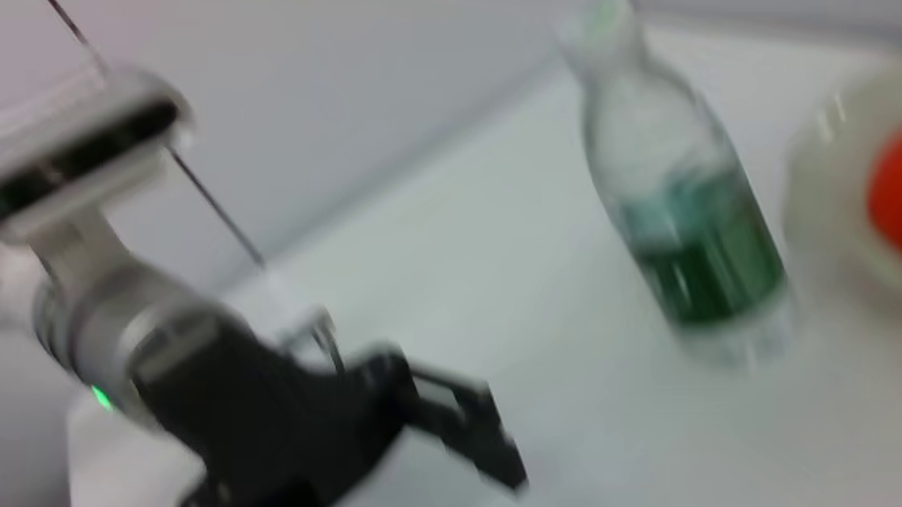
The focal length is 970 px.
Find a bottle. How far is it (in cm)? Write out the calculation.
Location: (668, 176)
Endpoints: (581, 14), (765, 355)
Size in pixels = sqrt((765 - 581)^2 + (355 - 14)^2) = 387 px
True size ≈ 17.2 cm
Depth = focal length * true size / size in pixels = 970 * 17.2 / 387 = 43.1 cm
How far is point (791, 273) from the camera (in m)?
0.486
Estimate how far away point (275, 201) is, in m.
0.836
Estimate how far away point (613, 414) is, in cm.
46.4
